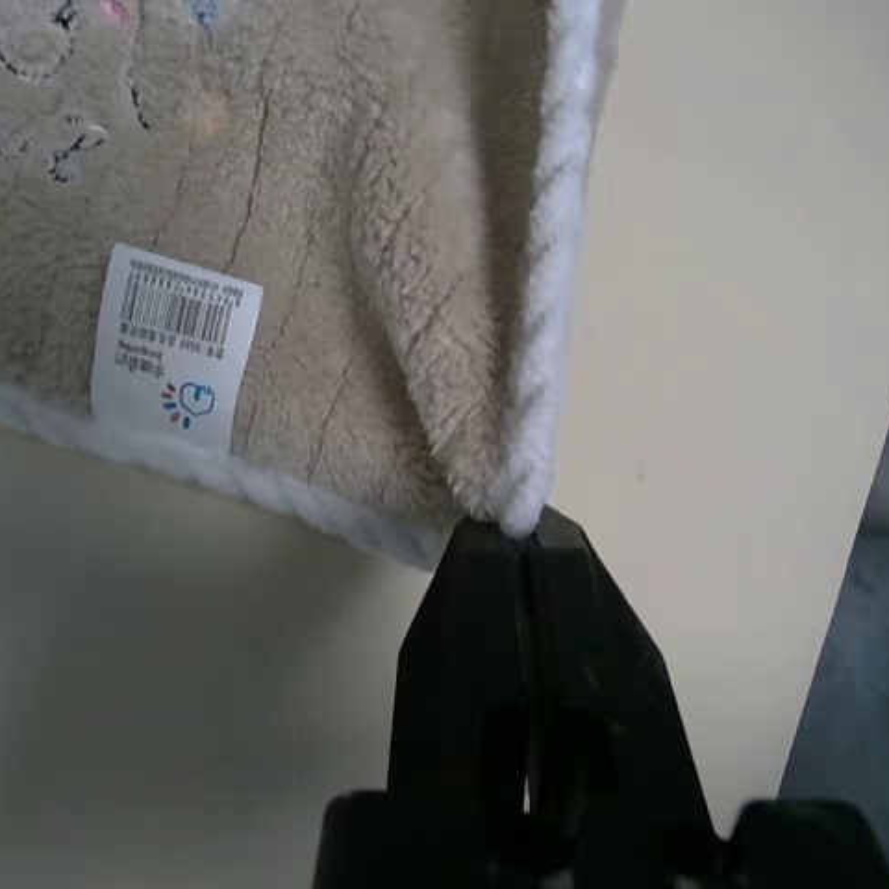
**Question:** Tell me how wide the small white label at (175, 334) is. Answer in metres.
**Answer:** 0.024 metres

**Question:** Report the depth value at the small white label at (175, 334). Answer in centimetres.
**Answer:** 11.9 centimetres

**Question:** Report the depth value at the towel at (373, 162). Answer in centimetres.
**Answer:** 12.2 centimetres

